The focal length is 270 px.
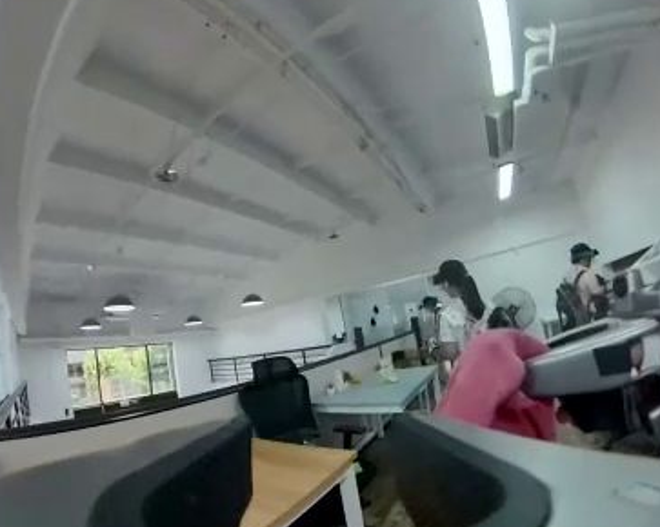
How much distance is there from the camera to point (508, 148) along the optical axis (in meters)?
2.554

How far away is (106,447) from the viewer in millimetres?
817

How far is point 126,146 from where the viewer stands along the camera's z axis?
107.35 inches

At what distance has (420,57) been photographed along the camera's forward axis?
2.244 m

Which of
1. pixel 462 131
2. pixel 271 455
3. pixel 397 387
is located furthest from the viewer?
pixel 462 131

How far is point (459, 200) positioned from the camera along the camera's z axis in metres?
5.249

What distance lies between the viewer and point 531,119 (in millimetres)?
2848

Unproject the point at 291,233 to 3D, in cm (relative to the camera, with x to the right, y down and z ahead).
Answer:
(-81.9, -65.2, 585.4)

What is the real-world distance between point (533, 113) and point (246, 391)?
419.0 centimetres

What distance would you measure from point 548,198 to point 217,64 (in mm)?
5592

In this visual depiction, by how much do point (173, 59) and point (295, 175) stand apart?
217.3 cm

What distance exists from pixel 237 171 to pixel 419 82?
261.5cm

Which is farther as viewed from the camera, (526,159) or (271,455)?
(526,159)

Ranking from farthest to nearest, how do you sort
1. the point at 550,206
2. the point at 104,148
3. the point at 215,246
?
the point at 215,246
the point at 550,206
the point at 104,148

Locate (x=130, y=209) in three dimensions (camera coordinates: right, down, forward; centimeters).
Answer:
(-305.8, -87.9, 365.6)

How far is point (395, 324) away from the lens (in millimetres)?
5491

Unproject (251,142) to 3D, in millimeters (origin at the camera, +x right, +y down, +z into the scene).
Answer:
(-942, -1487, 3168)

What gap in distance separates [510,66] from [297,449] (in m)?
2.789

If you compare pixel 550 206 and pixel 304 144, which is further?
pixel 550 206

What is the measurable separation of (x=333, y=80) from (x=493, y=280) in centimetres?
433.4

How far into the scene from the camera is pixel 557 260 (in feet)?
13.648

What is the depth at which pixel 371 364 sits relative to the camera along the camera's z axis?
3044 mm

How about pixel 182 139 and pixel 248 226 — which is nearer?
pixel 182 139
